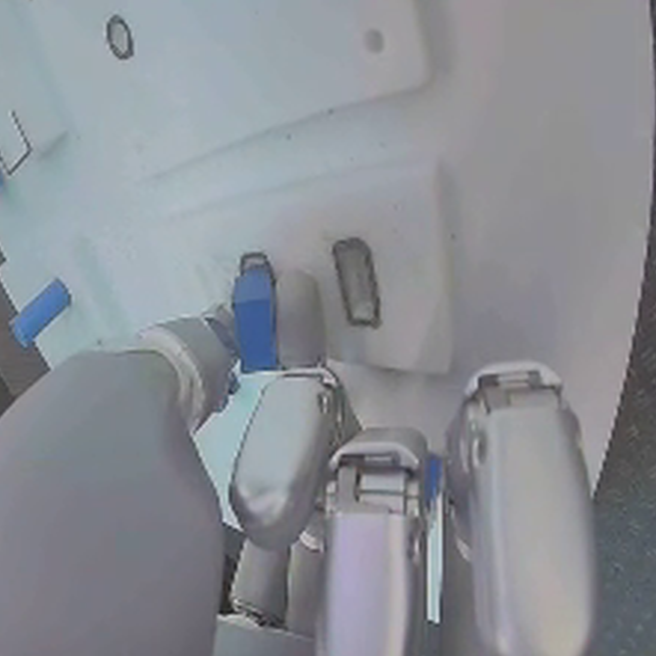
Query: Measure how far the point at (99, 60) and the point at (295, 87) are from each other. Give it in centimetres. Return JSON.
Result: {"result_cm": 7.8}
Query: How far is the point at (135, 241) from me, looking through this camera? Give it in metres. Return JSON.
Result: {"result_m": 0.165}
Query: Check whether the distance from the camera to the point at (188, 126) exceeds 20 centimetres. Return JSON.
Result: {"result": false}
